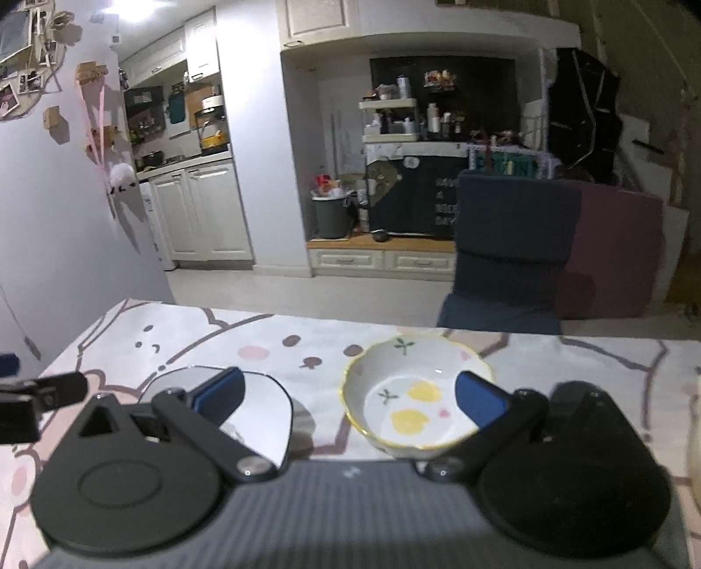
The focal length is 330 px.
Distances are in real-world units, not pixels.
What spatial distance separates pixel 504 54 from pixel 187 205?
2437 mm

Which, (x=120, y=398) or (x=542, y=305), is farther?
(x=542, y=305)

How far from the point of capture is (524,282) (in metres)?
0.974

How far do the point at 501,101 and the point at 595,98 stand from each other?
675 millimetres

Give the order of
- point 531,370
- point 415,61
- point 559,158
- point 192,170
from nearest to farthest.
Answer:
point 531,370 < point 559,158 < point 415,61 < point 192,170

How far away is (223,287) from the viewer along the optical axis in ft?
7.169

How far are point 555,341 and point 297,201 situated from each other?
5.898 ft

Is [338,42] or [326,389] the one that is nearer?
[326,389]

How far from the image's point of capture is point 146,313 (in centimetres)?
51.7

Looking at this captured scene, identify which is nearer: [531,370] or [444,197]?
[531,370]

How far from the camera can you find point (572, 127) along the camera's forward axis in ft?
4.064

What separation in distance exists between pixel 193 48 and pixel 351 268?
1900mm

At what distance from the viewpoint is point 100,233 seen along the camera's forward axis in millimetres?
734

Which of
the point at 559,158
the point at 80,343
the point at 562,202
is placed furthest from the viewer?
the point at 559,158

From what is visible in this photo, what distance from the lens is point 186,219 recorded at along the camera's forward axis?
87.28 inches

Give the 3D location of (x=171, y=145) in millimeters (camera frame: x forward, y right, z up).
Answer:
(2366, -1614, 1372)

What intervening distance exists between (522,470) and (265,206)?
2.124 m

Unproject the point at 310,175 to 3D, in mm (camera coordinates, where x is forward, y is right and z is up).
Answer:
(2027, -267, 810)

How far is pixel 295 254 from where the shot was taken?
2.132 meters

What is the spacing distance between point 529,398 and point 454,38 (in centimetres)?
195.9

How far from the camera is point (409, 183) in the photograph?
1802mm

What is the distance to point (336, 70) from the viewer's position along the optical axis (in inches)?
72.27

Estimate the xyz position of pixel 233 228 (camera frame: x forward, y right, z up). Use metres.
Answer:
(2.171, -0.835, 0.500)
